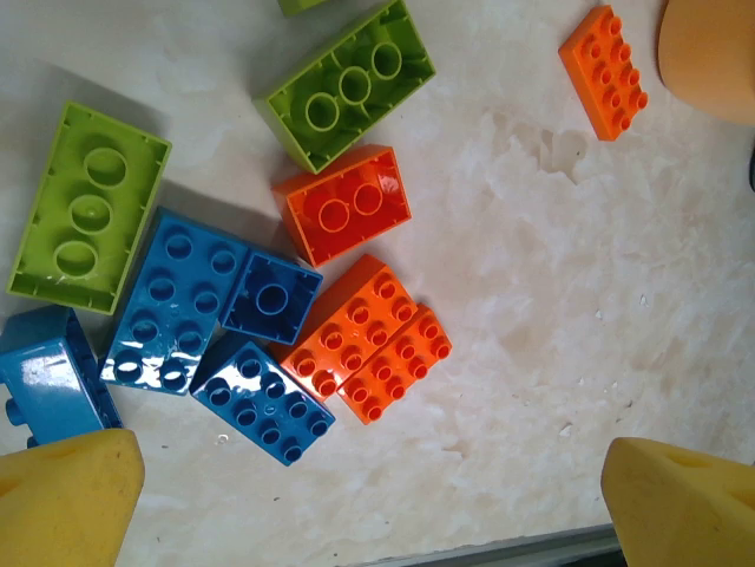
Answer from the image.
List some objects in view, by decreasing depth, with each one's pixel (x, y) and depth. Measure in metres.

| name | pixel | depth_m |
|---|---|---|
| orange rounded object | [707, 47] | 0.240 |
| orange toy brick | [407, 358] | 0.237 |
| orange toy brick | [597, 59] | 0.232 |
| orange toy brick | [359, 313] | 0.205 |
| orange toy brick | [361, 196] | 0.188 |
| blue toy brick | [235, 379] | 0.187 |
| blue toy brick | [271, 300] | 0.185 |
| green toy brick | [317, 113] | 0.171 |
| blue toy brick | [189, 271] | 0.164 |
| green toy brick | [97, 190] | 0.150 |
| blue toy brick | [48, 370] | 0.142 |

